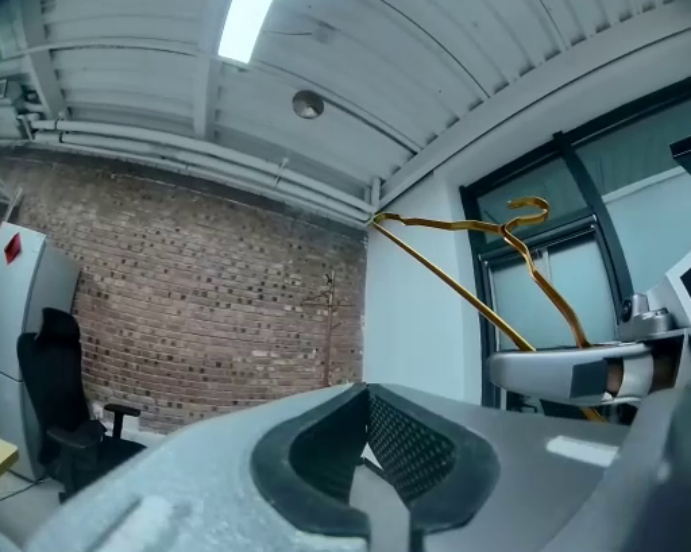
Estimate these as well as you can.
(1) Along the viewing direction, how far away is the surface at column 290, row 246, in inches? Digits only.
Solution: 71.8
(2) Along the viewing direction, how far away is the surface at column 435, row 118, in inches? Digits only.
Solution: 49.0
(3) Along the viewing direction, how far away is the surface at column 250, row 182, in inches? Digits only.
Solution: 63.7
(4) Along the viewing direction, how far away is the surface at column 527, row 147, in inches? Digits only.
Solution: 38.9
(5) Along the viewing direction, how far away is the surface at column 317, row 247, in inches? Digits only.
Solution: 77.1
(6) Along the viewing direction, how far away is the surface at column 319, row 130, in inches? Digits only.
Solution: 58.6
